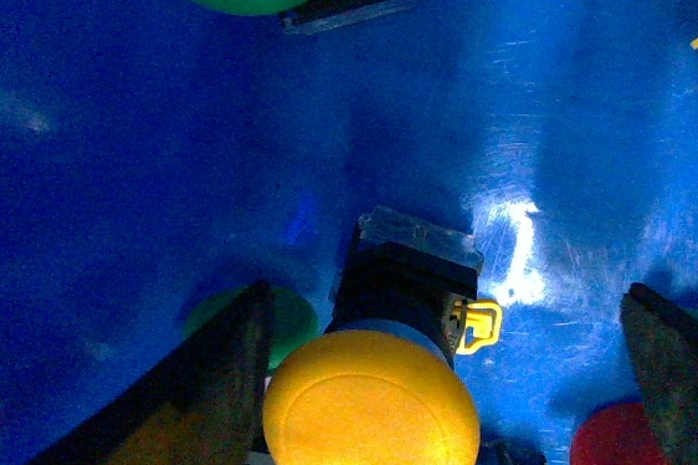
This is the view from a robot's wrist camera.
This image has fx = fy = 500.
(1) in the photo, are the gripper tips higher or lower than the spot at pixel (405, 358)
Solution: The gripper tips are higher in the photo.
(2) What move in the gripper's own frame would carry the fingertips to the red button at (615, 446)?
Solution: About 0.055 m to the right, 0.068 m down and 0.008 m forward.
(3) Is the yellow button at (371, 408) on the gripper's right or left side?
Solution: Pretty sure it's left.
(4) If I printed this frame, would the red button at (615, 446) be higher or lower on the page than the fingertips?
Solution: In the frame, the red button at (615, 446) appears lower than the fingertips.
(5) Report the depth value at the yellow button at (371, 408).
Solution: 0.078 m or so.
